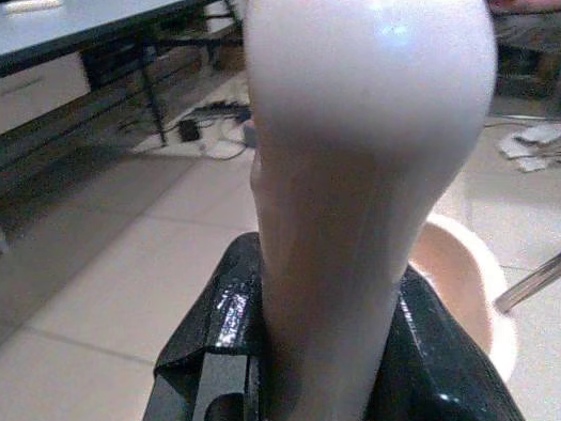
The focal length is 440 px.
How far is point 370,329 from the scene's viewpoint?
6.1 centimetres

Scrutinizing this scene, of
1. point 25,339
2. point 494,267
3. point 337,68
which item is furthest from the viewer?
point 25,339

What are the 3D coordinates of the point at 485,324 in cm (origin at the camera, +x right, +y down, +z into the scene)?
(21.2, 11.8, 44.8)

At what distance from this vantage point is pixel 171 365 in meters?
0.061

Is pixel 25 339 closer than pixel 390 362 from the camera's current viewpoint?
No

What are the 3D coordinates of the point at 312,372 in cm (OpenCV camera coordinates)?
(0.5, 2.4, 6.4)

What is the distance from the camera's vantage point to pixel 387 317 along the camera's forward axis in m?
0.063

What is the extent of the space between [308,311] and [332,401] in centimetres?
2.0

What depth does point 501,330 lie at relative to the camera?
1.411 ft

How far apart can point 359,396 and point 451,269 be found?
49.5 centimetres

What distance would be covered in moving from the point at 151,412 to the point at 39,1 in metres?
1.232

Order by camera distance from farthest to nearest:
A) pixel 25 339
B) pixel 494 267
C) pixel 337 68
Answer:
pixel 25 339, pixel 494 267, pixel 337 68

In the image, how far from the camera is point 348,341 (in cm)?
6.1

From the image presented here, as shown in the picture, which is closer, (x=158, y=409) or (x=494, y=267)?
(x=158, y=409)

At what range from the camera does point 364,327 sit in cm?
6.0

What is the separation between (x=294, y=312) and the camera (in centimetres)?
5.9

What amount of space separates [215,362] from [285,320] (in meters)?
0.011

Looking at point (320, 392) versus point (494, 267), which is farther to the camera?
point (494, 267)

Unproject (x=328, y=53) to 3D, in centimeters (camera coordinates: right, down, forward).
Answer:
(0.6, -2.0, 5.6)

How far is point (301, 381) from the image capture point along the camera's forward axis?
0.066m

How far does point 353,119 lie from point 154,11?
960mm

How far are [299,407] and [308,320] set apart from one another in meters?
0.020

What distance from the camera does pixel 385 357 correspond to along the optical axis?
2.72 inches
